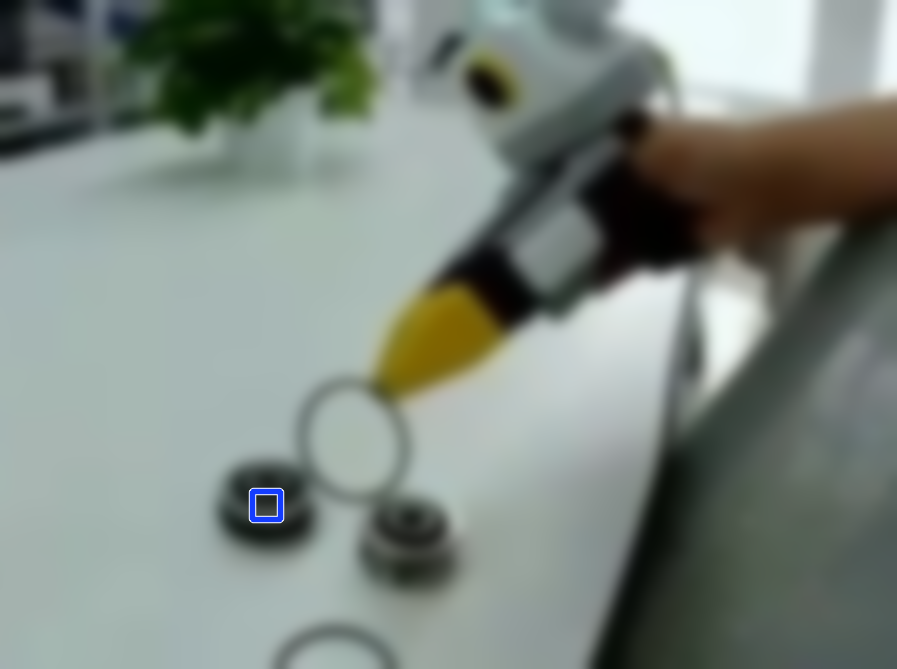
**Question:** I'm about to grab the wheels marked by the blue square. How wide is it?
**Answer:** I'd put it at 0.041 m.

